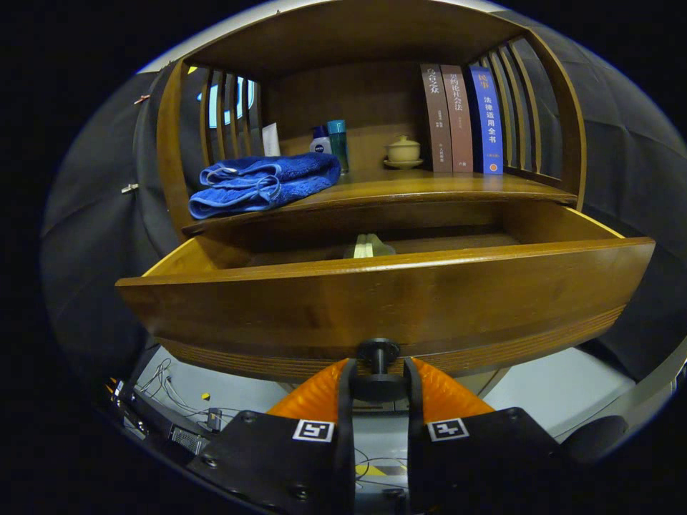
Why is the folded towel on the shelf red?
It isn't red; it's blue.
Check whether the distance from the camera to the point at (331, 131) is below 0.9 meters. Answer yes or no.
Yes
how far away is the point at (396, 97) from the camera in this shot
Looking through the camera, the point at (396, 97) is about 0.419 meters away.
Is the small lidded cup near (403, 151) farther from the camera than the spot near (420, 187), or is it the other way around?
Measured from the camera, the farther of the small lidded cup near (403, 151) and the spot near (420, 187) is the small lidded cup.
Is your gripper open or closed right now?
It's closed around the black knob, with a finger on each side of it.
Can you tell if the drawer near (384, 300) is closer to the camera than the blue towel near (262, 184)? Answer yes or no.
Yes
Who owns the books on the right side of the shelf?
I can't tell who owns them from this image.
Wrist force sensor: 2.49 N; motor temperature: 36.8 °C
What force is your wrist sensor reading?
My wrist force sensor reads 2.49 N.
